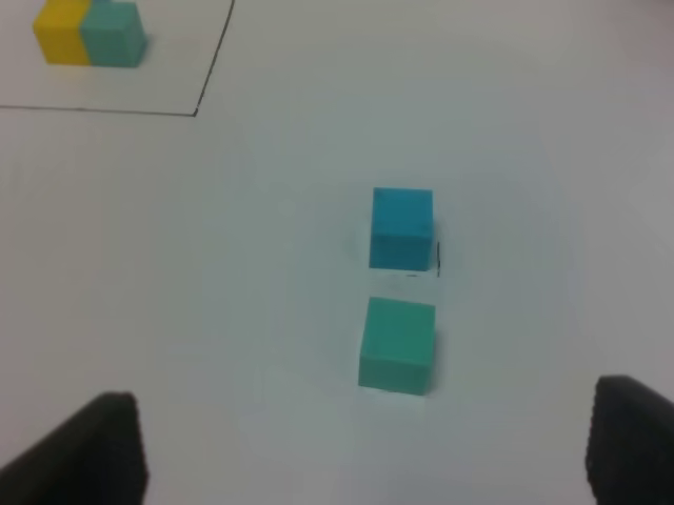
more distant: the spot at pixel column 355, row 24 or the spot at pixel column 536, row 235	the spot at pixel column 355, row 24
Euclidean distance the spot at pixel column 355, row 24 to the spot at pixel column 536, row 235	29.0 cm
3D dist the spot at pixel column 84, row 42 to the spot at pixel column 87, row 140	9.5 cm
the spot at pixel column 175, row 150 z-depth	50.8 cm
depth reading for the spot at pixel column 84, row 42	54.6 cm
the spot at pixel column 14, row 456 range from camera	35.5 cm
